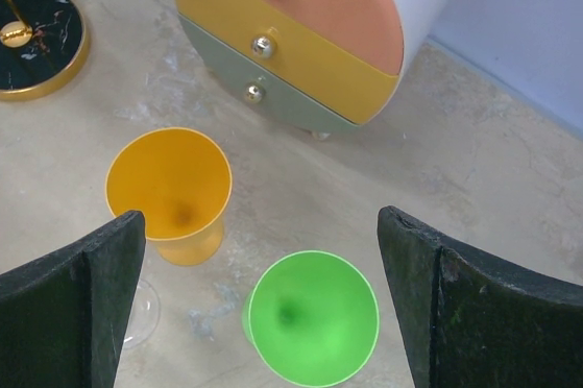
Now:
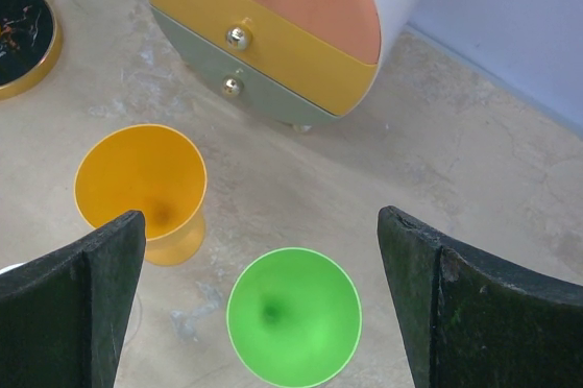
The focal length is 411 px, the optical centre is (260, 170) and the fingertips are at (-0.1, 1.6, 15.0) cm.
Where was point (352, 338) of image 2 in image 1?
[369, 341]
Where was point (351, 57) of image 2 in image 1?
[374, 68]
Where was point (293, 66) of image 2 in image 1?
[316, 75]
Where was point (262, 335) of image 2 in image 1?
[278, 336]
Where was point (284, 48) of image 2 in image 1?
[307, 57]
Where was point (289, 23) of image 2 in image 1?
[314, 34]
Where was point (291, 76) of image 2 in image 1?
[313, 85]
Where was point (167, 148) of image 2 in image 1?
[193, 151]
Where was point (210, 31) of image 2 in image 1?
[235, 40]
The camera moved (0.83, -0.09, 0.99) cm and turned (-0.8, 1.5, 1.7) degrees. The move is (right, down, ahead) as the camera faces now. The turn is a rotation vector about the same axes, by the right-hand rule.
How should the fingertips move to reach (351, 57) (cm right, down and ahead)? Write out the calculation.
Same point in image 1: (374, 68)
Lens distortion: small
With the camera's turn undone = (374, 68) rotated by (0.8, -1.5, -1.7) degrees = (360, 59)
Shift in x = 360 - 351 = 9 px, too small to triangulate
Depth: about 30.8 cm
Right of the camera = (x - centre x) * depth / focal length = (351 - 260) * 30.8 / 411 = 6.8 cm
Down from the camera = (y - centre y) * depth / focal length = (57 - 170) * 30.8 / 411 = -8.5 cm
From the fingertips = (right, down, depth) - fingertips = (6.8, -8.5, 30.8) - (-0.1, 1.6, 15.0) = (6.9, -10.1, 15.8) cm
If I closed now, would that point be between the fingertips? no
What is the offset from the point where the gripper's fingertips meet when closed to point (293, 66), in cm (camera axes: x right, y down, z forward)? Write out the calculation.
Same point in image 1: (316, 75)
Lens distortion: small
With the camera's turn undone = (316, 75) rotated by (0.8, -1.5, -1.7) degrees = (302, 68)
Shift in x = 302 - 293 = 9 px, too small to triangulate
Depth: about 35.1 cm
Right of the camera = (x - centre x) * depth / focal length = (293 - 260) * 35.1 / 411 = 2.8 cm
Down from the camera = (y - centre y) * depth / focal length = (66 - 170) * 35.1 / 411 = -8.9 cm
From the fingertips = (right, down, depth) - fingertips = (2.8, -8.9, 35.1) - (-0.1, 1.6, 15.0) = (2.9, -10.5, 20.1) cm
If I closed now, would that point be between the fingertips? no
